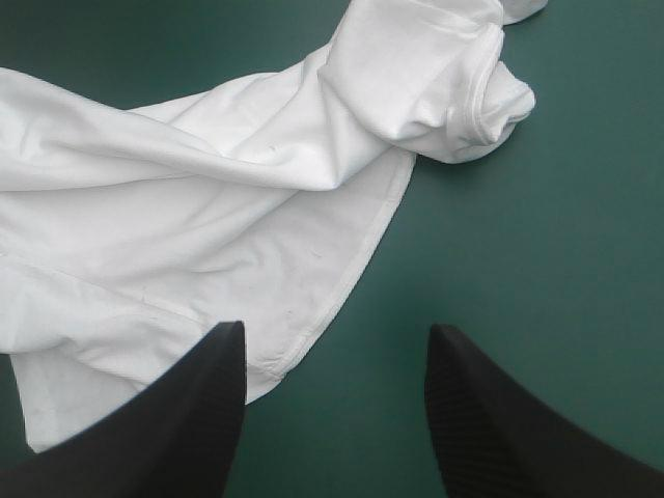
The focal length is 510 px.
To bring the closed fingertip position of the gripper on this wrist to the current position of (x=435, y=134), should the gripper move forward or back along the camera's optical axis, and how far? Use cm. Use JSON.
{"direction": "forward", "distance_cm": 19.7}

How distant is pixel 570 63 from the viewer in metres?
0.349

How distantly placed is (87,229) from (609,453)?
0.382 m

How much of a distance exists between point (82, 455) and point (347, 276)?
281 millimetres

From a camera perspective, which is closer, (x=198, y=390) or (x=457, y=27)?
(x=198, y=390)

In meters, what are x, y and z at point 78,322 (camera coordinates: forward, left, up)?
(0.363, 0.177, -0.068)

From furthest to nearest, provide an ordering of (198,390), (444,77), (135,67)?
(135,67) → (444,77) → (198,390)

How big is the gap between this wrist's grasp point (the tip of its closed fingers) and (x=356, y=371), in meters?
0.235

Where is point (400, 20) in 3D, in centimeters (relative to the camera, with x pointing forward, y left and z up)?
(31.7, -4.3, 12.6)

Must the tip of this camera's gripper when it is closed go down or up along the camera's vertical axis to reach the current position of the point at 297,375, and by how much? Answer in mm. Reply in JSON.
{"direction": "down", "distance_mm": 71}

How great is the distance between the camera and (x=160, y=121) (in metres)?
0.366

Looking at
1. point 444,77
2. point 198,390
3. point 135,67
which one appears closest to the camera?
point 198,390

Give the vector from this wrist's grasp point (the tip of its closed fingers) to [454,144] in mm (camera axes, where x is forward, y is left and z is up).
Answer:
(192, -75, 81)

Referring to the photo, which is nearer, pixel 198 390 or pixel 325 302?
pixel 198 390

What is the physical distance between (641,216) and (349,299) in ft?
0.640

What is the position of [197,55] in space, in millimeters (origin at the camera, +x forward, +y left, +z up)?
(394, 102, 130)

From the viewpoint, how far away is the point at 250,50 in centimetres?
38.7

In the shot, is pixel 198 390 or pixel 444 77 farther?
pixel 444 77

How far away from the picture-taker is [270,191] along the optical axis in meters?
0.359

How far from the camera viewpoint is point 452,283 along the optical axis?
34.3cm

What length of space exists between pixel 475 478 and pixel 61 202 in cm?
38.2

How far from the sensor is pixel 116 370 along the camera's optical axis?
0.345 meters

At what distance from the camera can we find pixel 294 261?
1.161 feet

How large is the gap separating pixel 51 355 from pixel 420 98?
31.3cm

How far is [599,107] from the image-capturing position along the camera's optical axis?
342 mm

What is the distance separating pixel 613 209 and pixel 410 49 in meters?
0.166

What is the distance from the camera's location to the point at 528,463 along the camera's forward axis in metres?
0.068
